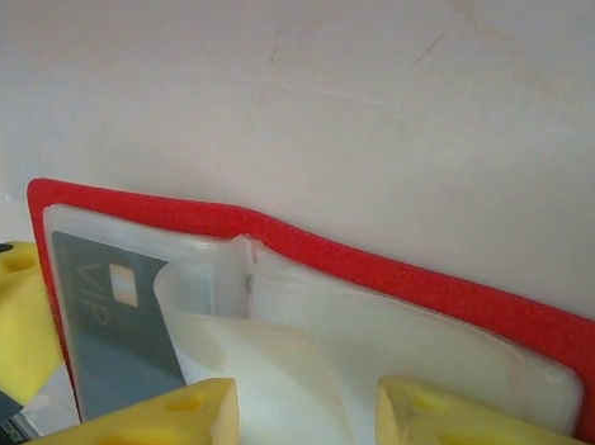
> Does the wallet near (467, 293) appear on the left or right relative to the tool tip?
right
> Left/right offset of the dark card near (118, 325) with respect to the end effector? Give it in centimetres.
left by 4.9 centimetres
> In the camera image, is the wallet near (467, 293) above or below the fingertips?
above
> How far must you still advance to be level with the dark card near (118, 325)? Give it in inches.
1.4 inches
